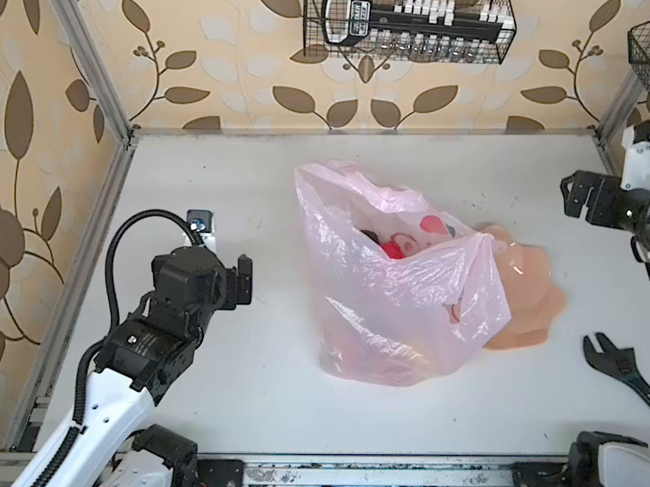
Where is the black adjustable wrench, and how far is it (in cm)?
(607, 360), 87.2 cm
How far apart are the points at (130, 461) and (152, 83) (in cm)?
80.3
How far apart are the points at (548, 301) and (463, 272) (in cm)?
30.3
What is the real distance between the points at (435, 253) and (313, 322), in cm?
26.3
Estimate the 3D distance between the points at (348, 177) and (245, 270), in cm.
20.1
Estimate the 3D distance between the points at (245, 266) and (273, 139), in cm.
54.5
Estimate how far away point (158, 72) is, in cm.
113.9
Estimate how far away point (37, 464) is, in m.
0.453
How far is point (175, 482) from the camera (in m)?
0.651
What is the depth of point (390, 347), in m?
0.755
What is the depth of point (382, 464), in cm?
78.2
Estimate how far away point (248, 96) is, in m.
1.185
